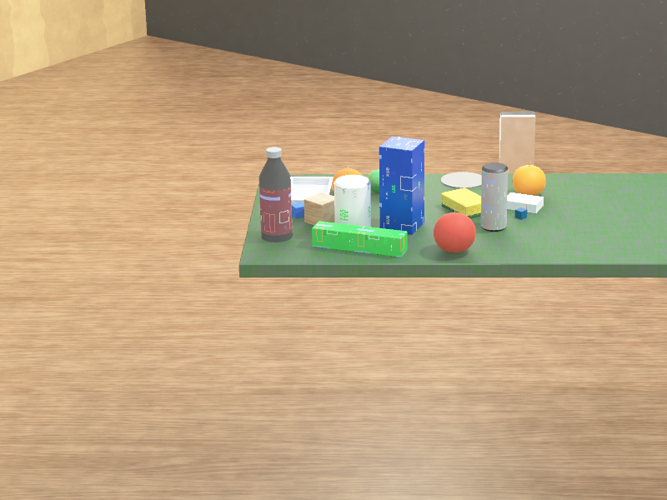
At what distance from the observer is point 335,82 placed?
652.0 cm

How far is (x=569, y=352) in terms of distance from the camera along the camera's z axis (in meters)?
4.197

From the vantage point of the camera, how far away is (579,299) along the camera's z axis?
4.504 m

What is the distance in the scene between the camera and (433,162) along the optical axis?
5.594 metres

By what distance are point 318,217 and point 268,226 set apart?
0.125 metres

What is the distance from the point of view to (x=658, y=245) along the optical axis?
3.160 m

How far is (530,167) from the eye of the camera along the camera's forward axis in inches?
134.01

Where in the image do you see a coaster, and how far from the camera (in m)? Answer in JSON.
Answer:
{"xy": [462, 180], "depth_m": 3.515}

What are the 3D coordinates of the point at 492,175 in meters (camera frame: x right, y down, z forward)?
(0.319, -0.150, 3.193)

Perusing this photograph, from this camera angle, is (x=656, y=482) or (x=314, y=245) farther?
(x=656, y=482)

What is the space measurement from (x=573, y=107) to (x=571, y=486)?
8.797ft

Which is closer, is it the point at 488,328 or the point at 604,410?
the point at 604,410

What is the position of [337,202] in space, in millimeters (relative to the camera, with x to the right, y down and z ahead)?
(8, -95, 3217)

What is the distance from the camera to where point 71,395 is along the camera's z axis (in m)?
4.024

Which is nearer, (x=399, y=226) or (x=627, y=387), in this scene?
(x=399, y=226)

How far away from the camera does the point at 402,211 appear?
322.4 cm

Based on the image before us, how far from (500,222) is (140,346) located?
1.389 m

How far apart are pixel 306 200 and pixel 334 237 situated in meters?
0.157

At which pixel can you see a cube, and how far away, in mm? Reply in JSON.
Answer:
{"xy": [319, 208], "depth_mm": 3265}
